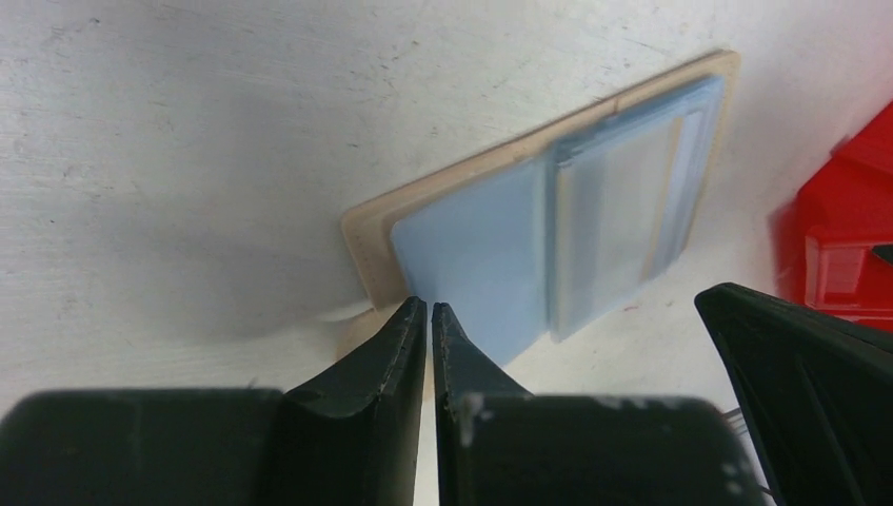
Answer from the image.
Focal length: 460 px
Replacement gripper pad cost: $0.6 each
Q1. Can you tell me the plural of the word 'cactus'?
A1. The plural of 'cactus' is 'cacti', though 'cactuses' is also accepted.

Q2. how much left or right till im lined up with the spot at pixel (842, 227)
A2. Roughly 230 millimetres to the right.

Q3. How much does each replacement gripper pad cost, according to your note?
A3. Each replacement gripper pad costs $0.6.

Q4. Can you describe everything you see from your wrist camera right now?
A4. I see a pale, scuffed surface with a flat tan and light blue item on it, which has a clear-looking framed section at its far end. My dark gripper fingers are at the bottom of the view, with another dark shape at the lower right. Part of a glossy red object shows at the right edge.

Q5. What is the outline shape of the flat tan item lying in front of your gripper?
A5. Rectangular with rounded corners

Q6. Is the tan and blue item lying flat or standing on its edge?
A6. It is lying flat on the pale surface.

